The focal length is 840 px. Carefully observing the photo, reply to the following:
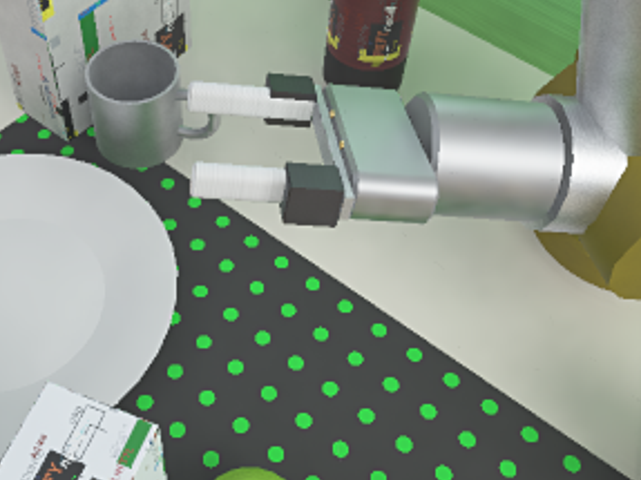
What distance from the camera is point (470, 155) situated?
0.477 metres

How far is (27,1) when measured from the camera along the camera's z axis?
1.967 ft

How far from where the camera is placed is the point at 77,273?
0.637 m

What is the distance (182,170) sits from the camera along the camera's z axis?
711 mm

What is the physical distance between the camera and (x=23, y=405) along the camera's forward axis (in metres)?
0.567

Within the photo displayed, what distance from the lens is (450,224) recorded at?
70.3 centimetres

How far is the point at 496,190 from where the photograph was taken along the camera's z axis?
48.8 cm

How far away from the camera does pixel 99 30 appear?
0.667 meters
